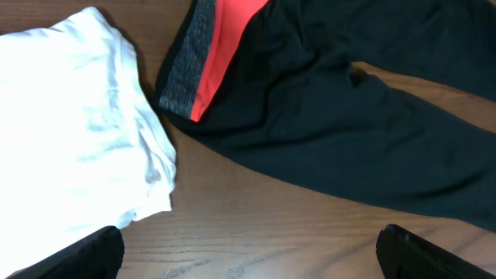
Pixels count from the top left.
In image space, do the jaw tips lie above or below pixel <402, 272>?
The jaw tips appear above pixel <402, 272> in the picture.
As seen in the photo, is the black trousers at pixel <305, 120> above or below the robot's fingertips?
The black trousers at pixel <305, 120> appears above the robot's fingertips in the photo.
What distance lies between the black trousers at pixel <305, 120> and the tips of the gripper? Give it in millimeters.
The black trousers at pixel <305, 120> is 275 millimeters away.
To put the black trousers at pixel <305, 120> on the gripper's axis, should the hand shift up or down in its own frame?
In gripper coordinates, the vertical direction toward the black trousers at pixel <305, 120> is down.
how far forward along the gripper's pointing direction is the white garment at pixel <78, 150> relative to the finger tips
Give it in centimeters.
That'd be 15.0 centimeters.
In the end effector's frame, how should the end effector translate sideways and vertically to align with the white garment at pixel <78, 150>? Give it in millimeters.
To line the gripper up with the white garment at pixel <78, 150> in its own frame, it should move 160 millimeters left and 45 millimeters down.
